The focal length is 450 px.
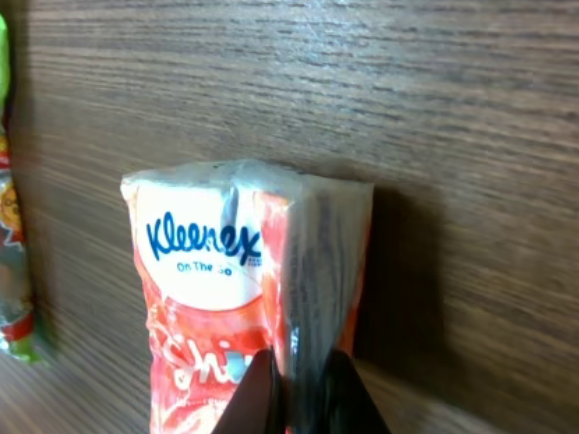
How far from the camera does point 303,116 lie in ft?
0.317

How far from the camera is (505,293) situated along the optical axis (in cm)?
7.9

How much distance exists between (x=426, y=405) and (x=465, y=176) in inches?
1.97

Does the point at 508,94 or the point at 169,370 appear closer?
the point at 508,94

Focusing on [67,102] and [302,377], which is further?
[67,102]

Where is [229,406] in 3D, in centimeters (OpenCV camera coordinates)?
(-0.9, 2.9, 6.9)

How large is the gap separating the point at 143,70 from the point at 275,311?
0.272 feet

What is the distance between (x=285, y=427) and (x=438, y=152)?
0.180ft

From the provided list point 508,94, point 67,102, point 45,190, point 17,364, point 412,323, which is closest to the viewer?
point 508,94

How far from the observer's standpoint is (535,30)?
0.066 m

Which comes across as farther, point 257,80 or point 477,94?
point 257,80

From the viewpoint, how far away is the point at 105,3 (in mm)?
129

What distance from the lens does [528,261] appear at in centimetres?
7.5

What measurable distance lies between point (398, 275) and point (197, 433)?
5.9 cm

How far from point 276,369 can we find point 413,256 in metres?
0.034

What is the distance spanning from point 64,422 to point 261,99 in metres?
0.212

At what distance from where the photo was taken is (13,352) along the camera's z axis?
0.669ft

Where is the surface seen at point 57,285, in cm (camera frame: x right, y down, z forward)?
(-9.8, 2.9, 19.6)

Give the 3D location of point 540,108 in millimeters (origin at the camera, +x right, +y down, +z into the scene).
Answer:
(39, -17, 68)

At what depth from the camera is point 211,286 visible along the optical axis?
0.092 m

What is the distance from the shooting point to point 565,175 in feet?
0.225

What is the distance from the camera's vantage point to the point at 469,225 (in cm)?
8.0

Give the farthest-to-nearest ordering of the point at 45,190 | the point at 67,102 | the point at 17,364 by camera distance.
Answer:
the point at 17,364 > the point at 45,190 > the point at 67,102
